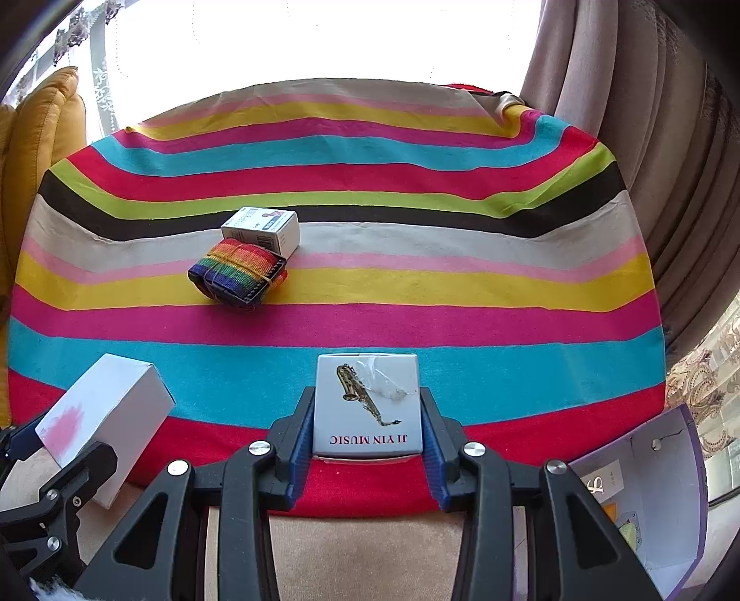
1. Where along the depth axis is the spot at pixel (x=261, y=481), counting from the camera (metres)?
0.066 m
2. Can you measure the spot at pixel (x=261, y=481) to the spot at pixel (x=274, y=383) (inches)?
5.0 in
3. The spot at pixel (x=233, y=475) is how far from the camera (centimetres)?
6.2 cm
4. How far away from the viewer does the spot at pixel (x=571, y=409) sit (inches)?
6.9 in
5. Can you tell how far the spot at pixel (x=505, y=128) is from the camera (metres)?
0.408 m
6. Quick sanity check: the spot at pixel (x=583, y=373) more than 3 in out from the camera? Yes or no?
Yes
